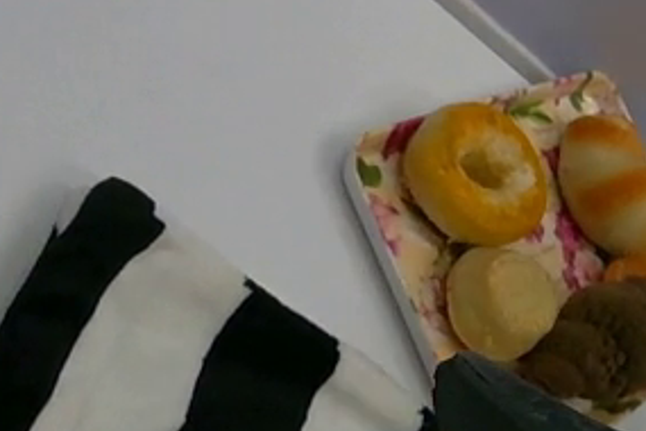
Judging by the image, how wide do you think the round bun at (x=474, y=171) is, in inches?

About 3.5 inches, judging by the image.

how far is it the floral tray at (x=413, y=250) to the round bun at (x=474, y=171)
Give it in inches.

Around 2.6 inches.

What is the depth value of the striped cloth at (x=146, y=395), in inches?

About 14.8 inches from the camera.

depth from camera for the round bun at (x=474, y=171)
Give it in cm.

51.2 centimeters.

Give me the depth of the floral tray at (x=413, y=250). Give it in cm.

About 49.1 centimeters.

